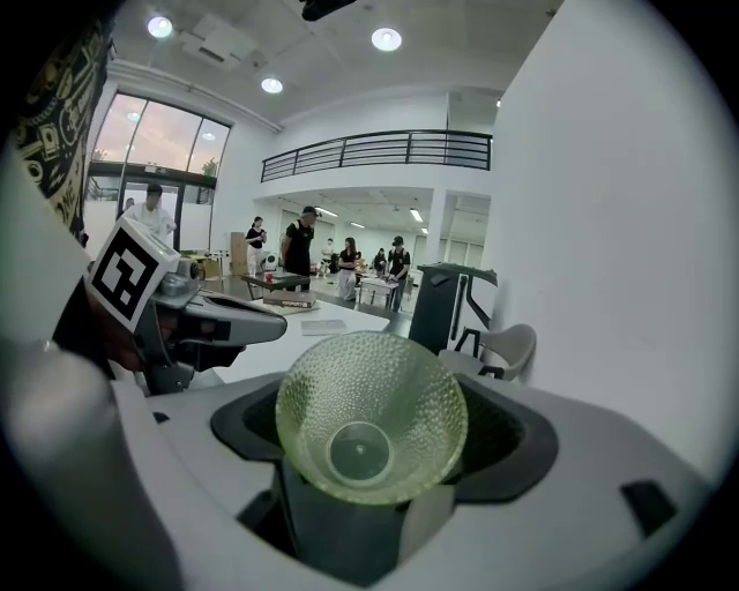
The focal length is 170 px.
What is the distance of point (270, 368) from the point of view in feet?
1.366

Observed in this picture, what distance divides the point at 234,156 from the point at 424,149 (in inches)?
213.54

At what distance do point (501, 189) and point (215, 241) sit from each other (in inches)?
262.94

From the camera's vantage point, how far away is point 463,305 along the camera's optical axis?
131.2 cm

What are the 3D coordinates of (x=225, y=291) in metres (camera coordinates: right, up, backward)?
(-3.282, 0.039, -3.209)

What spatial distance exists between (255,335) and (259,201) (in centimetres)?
679.2

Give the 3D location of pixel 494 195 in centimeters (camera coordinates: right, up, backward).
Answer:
(179.4, 144.4, -207.5)

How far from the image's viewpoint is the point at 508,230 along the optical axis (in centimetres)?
147.4

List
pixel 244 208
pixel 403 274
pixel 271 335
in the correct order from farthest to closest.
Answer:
1. pixel 244 208
2. pixel 403 274
3. pixel 271 335

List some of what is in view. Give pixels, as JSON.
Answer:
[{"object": "cup", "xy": [370, 414]}]

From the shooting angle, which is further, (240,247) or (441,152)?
(240,247)

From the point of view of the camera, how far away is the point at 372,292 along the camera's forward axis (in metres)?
3.707

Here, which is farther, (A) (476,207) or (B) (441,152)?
(A) (476,207)

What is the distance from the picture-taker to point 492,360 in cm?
123.1

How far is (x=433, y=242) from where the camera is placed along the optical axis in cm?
279.9

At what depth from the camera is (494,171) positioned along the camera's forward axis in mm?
2088

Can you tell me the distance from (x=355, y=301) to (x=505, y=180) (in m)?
3.430

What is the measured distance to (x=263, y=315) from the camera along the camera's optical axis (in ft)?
0.531
